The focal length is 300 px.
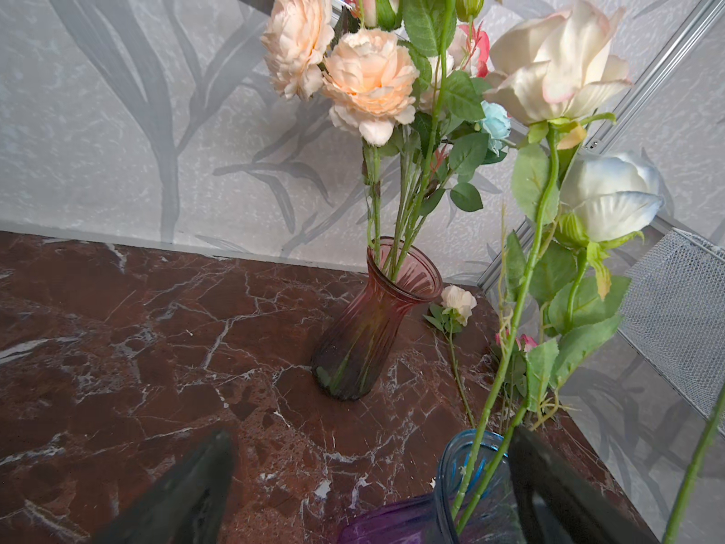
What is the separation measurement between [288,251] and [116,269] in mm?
281

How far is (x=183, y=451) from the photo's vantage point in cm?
33.0

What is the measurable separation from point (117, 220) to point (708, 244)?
3.236ft

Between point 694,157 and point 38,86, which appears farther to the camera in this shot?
point 694,157

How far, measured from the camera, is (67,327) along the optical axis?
1.209 feet

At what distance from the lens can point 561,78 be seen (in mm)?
160

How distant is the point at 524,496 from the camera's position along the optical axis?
0.275ft

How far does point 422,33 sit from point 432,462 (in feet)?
1.579

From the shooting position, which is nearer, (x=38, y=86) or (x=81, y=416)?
(x=81, y=416)

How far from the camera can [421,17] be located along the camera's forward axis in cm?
24.4

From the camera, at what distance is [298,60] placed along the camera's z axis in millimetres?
222

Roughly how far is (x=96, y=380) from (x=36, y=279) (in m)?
0.164

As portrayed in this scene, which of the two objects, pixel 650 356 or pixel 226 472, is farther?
pixel 650 356

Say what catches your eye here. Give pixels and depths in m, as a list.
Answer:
- white-blue rose (610, 198): 0.190 m
- red vase (389, 326): 0.375 m

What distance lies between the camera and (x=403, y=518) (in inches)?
9.44

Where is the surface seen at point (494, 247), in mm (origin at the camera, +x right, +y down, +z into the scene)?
(376, -65, 860)

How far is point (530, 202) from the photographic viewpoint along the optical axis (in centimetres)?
19.3

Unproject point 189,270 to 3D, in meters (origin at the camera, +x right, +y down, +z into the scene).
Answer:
(-0.279, -0.002, 0.499)
